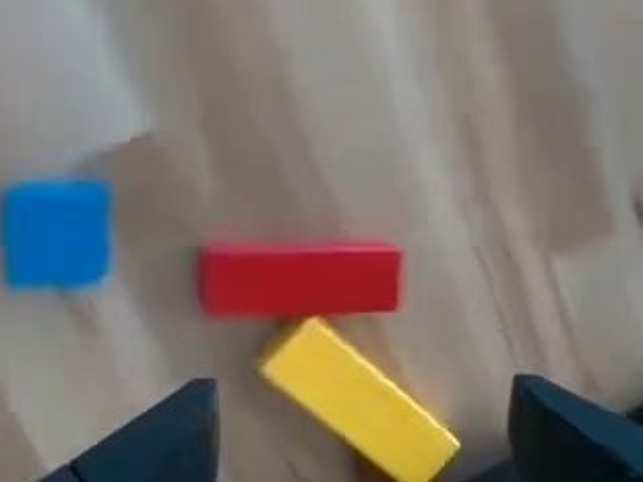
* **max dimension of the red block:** 2.9 inches
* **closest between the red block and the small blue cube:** the small blue cube
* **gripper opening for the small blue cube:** 1.3 inches
